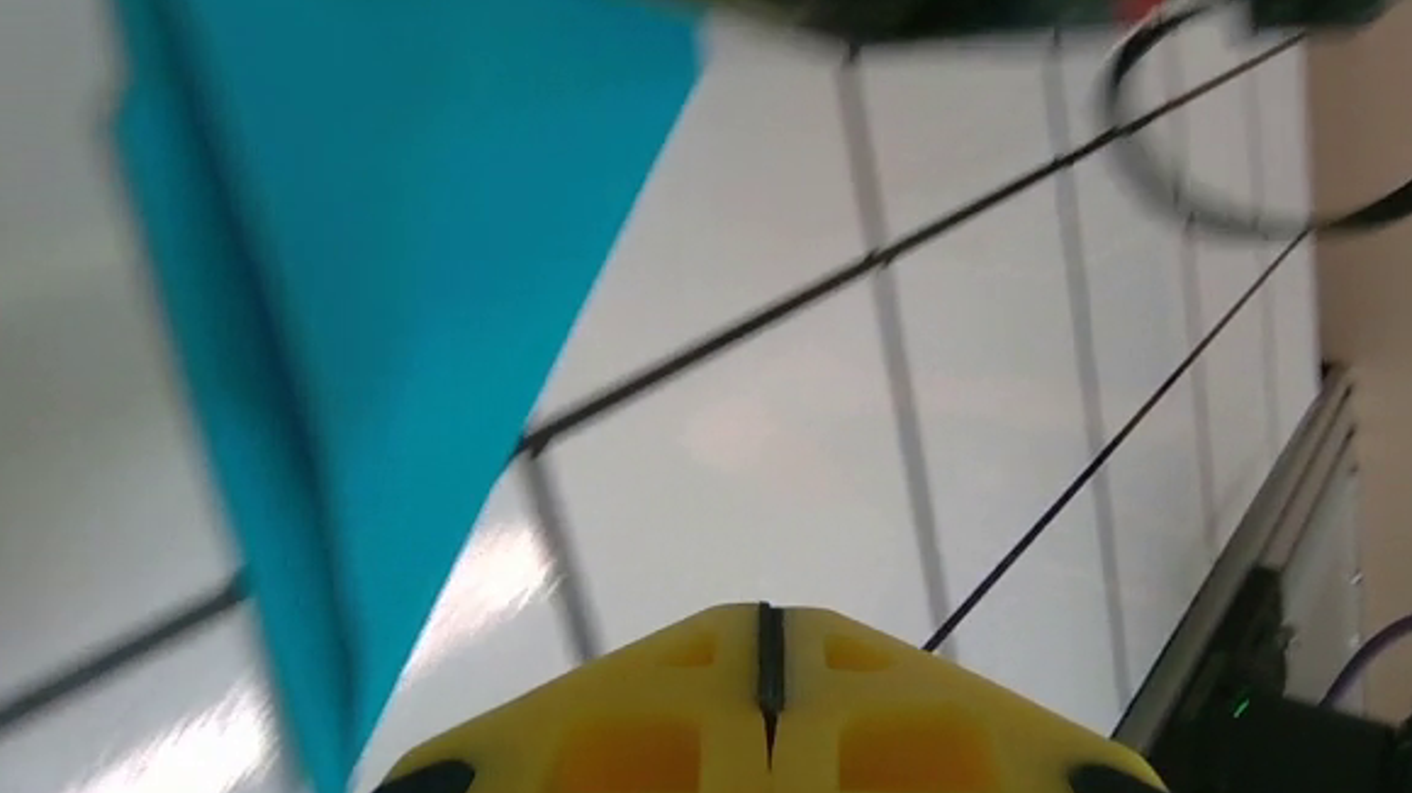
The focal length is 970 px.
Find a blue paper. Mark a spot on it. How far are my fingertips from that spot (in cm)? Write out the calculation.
Where the fingertips would meet: at (771, 655), depth ≈ 9.4 cm
Blue paper: at (390, 135), depth ≈ 13.4 cm
Ahead = object depth - fingertip depth = 13.4 - 9.4 = 4.0 cm
Right of the fingertips ≈ -5.2 cm
Down from the fingertips ≈ -5.8 cm
Straight-line distance = sqrt(ahead^2 + right^2 + down^2) = sqrt(4.0^2 + (-5.2)^2 + (-5.8)^2) = 8.8 cm
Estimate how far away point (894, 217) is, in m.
0.226
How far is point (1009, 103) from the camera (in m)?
0.265
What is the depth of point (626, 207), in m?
0.166
